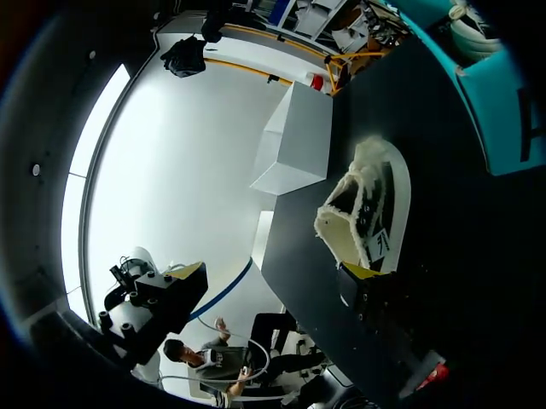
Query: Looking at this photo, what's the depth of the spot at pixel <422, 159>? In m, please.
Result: 0.189 m.
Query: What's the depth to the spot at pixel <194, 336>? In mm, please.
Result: 1414 mm.
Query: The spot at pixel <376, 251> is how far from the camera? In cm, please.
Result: 19.0 cm.
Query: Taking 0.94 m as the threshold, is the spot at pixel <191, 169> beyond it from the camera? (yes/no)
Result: Yes.
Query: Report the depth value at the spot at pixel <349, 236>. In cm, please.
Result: 25.1 cm.
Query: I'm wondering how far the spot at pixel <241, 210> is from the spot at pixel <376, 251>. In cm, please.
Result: 151.8 cm.
